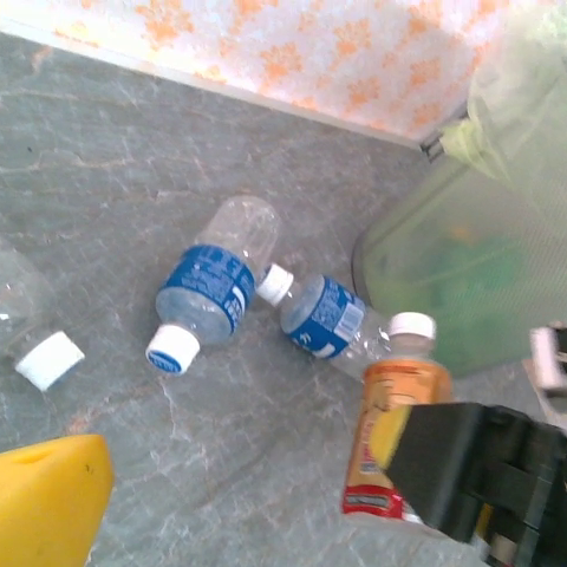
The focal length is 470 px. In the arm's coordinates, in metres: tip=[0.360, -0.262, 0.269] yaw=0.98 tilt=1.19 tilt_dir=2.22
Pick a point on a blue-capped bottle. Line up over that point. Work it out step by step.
Blue-capped bottle: pixel (204, 300)
Going straight down, the gripper lands at: (60, 557)
Gap right in the image ≈ 0.033 m
Gap up in the image ≈ 0.151 m
Image right, in the arm's axes = (cos(yaw), sin(yaw)) = (cos(0.98), sin(0.98)) = (0.557, 0.830)
Image up, in the arm's axes = (-sin(yaw), cos(yaw)) = (-0.830, 0.557)
Move = gap right × image right + gap up × image up = 0.033 × (0.557, 0.830) + 0.151 × (-0.830, 0.557) = (-0.107, 0.111) m
Target = tip + move = (0.360, -0.262) + (-0.107, 0.111) = (0.253, -0.151) m
Distance to move = √((-0.107)² + 0.111²) = 0.154 m
Lined up already (within 0.02 m)? 0.154 ≥ 0.02, so no
